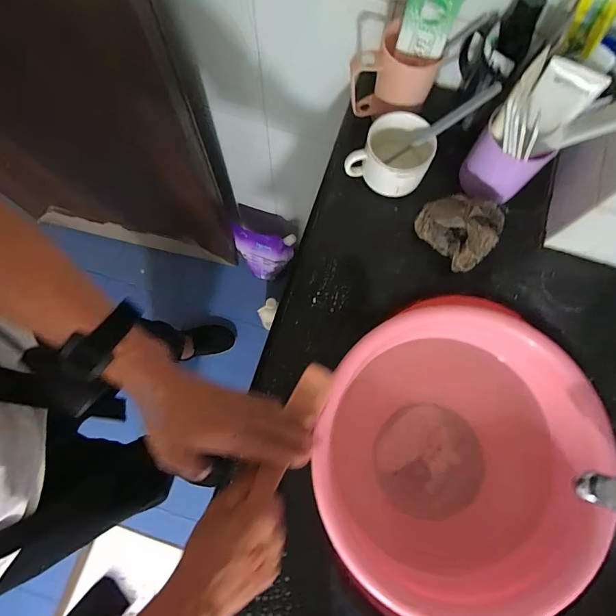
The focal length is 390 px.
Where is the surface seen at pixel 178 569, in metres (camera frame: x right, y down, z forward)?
(-0.104, 0.211, 0.313)

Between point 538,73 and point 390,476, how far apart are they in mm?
520

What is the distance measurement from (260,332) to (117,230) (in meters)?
0.56

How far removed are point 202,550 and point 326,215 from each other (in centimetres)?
41.8

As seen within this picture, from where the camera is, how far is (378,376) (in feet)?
1.90

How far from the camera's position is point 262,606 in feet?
1.34

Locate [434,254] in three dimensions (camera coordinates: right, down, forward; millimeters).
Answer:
(168, -71, 519)

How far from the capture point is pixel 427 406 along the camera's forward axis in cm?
56.7

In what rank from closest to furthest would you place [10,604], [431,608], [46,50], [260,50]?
[431,608]
[46,50]
[260,50]
[10,604]

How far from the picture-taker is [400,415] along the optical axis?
56.9 cm

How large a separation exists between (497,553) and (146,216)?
1076 millimetres

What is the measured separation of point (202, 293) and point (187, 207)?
33.8 cm

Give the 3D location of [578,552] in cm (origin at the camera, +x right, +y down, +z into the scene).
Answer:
(30.4, 27.4, 43.8)

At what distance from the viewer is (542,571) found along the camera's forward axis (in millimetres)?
439

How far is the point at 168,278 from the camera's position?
1.29m

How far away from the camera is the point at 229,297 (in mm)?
1284

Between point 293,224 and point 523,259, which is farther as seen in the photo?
point 293,224

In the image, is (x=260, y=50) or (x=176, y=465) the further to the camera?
(x=260, y=50)

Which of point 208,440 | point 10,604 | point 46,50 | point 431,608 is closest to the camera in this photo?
point 208,440

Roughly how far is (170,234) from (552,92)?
3.265 ft

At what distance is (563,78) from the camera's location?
405 millimetres

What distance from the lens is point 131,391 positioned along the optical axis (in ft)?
1.11

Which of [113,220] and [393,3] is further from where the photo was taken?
[113,220]
